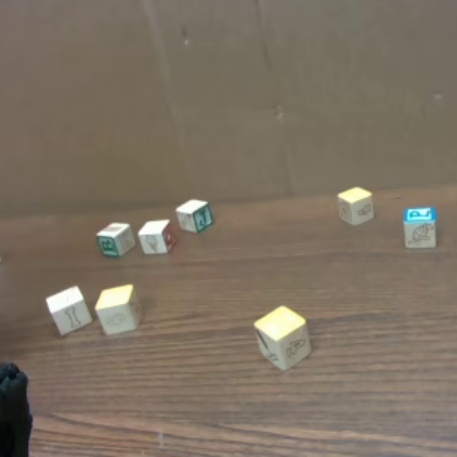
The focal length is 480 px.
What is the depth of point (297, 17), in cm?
54.5
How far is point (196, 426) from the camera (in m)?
0.325
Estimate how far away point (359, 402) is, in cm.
31.8
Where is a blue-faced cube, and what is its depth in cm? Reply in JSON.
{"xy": [420, 215], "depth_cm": 46.9}
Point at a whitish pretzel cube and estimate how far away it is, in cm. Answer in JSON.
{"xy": [281, 327], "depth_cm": 35.6}
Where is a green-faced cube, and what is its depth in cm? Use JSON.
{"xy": [116, 238], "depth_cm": 56.7}
